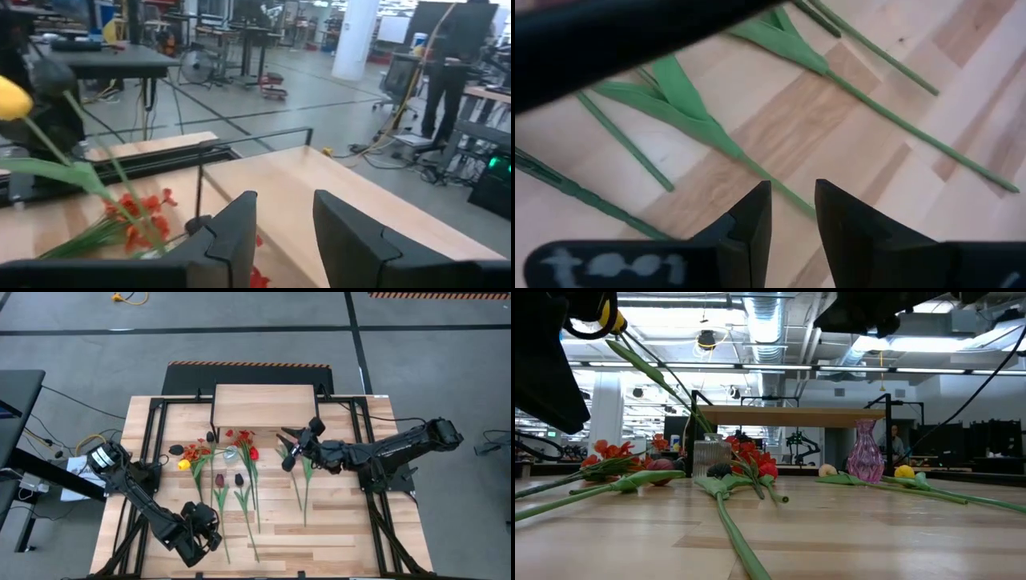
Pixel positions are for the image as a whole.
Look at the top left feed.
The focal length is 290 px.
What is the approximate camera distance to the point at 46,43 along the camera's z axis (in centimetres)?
110.2

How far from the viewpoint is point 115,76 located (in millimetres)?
989

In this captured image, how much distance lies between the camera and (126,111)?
3178 mm

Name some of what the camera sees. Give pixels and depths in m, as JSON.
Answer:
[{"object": "person", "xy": [456, 52], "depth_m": 2.557}, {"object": "yellow tulip", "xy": [0, 95], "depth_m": 0.275}]

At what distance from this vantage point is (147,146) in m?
0.730

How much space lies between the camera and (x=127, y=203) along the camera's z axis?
445 mm

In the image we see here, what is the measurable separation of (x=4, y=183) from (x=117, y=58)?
0.638m

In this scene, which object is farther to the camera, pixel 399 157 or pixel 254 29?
pixel 254 29

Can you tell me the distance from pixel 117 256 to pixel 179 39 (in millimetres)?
4898

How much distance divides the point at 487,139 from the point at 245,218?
2.876 meters

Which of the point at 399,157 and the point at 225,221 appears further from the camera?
the point at 399,157

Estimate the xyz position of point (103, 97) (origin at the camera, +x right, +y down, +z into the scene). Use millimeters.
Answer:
(-1844, -565, 3487)

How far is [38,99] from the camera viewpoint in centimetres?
45.4

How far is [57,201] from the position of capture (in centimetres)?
50.9

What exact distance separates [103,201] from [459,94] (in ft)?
10.050

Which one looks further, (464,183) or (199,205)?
(464,183)

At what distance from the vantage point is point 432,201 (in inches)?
89.83

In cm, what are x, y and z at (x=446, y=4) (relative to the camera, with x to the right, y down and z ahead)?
(175.4, -127.8, 263.7)
